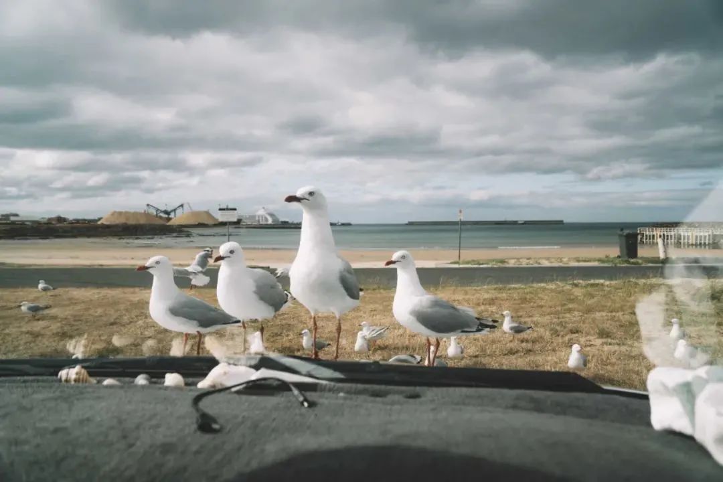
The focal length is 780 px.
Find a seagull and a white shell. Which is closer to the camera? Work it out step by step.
Seagull: pixel (321, 266), depth ≈ 155.9 cm
White shell: pixel (226, 375), depth ≈ 140.0 cm
Depths: 140.0 < 155.9
Closer: white shell
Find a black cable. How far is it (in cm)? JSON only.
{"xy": [214, 424], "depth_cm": 110.3}
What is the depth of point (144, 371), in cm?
147.4
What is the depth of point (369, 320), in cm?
177.3
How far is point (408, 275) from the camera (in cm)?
167.0
